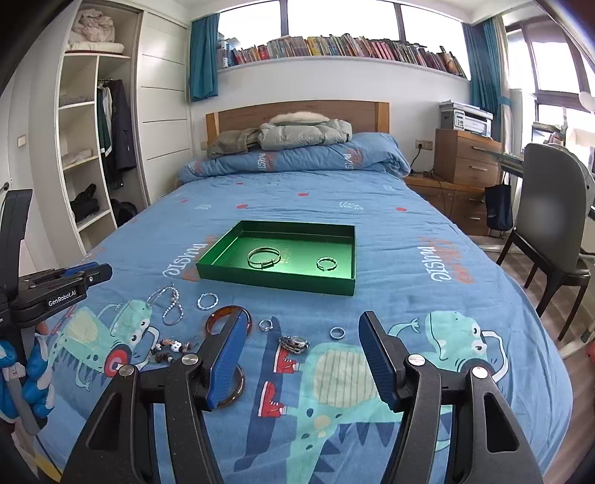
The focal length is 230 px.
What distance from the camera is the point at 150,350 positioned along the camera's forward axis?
0.278 meters

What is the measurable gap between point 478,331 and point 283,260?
0.394 meters

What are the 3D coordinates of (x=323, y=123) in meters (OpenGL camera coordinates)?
(0.144, 0.914, -1.413)

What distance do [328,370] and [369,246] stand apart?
328 millimetres

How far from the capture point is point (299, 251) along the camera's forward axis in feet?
1.664

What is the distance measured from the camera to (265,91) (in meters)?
1.573

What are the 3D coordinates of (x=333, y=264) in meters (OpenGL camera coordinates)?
(0.062, -0.020, -0.460)

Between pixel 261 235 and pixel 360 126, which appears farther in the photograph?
pixel 360 126

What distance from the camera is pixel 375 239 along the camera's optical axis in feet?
1.804

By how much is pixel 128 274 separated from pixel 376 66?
212.7 centimetres

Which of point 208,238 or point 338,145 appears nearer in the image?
point 208,238

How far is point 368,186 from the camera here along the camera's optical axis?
1040 mm

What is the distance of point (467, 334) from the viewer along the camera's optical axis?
26.9cm

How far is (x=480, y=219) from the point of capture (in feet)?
4.914

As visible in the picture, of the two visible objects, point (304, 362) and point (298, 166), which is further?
point (298, 166)

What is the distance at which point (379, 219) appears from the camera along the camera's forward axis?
0.668m

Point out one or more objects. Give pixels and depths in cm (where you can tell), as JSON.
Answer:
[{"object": "amber bangle", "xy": [212, 317]}, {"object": "big silver bangle", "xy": [263, 257]}, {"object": "watch", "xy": [294, 342], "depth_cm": 29.0}, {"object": "small ring", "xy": [326, 263]}, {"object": "bed", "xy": [409, 260], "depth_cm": 45.8}, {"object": "green tray", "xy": [275, 279], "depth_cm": 39.0}]

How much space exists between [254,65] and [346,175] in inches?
54.11
